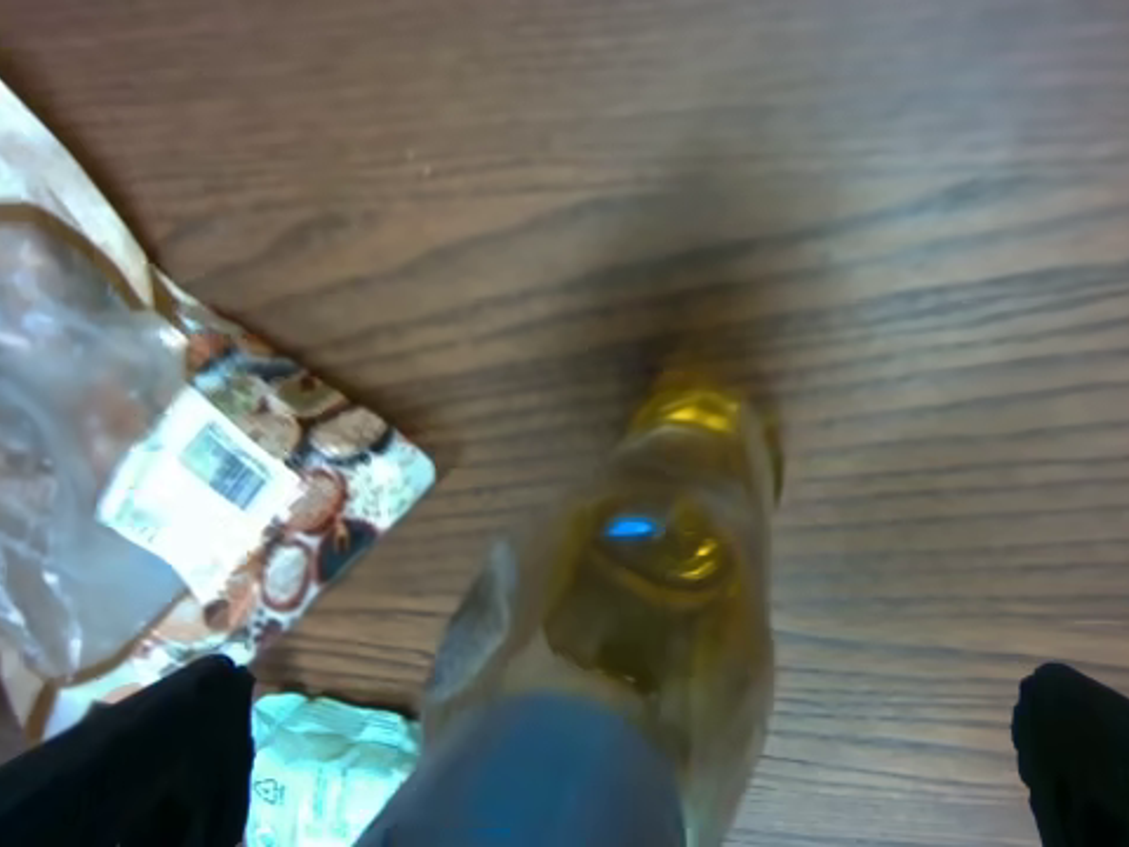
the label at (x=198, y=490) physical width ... 41 mm
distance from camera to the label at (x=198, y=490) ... 204 mm
